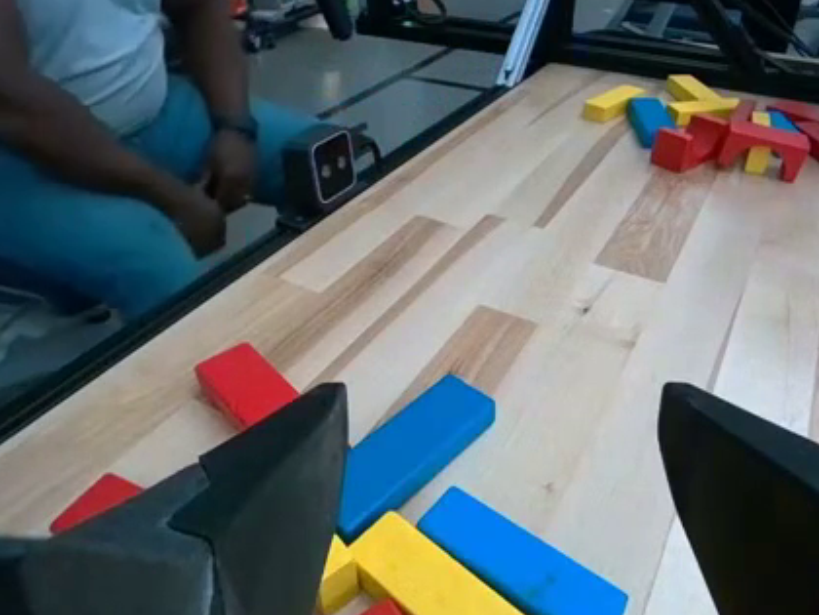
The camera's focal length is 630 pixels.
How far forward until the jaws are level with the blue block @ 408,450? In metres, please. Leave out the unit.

0.132

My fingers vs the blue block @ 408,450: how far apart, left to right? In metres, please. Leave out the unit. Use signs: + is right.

-0.026

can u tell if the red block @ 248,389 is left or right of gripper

left

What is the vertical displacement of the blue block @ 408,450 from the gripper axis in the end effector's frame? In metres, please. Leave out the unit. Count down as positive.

0.094

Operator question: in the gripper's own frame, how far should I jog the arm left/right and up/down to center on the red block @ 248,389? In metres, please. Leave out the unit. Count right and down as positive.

(-0.102, 0.083)

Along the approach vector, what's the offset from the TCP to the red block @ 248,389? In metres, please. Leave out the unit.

0.164

